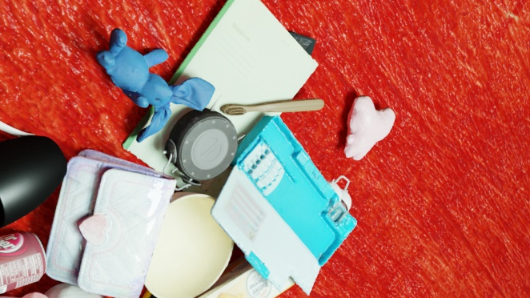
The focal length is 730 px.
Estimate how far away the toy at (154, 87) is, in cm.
86.4
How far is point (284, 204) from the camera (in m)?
1.00
